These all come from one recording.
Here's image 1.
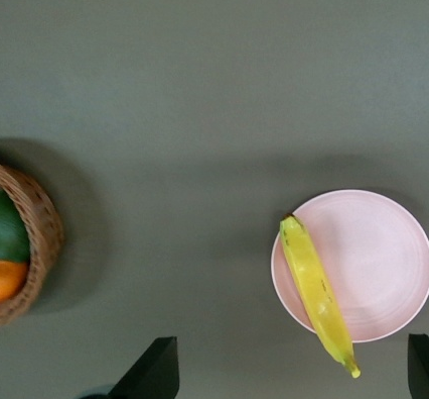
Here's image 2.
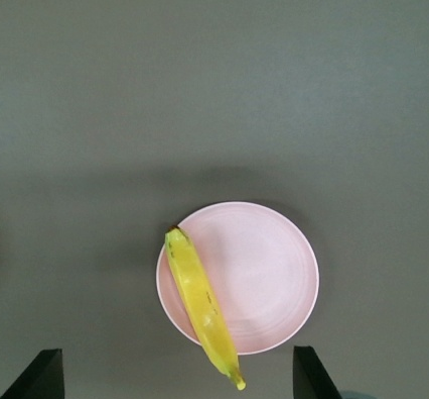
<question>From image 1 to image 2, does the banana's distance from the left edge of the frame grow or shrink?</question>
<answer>shrink</answer>
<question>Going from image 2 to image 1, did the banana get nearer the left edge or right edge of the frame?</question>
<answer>right edge</answer>
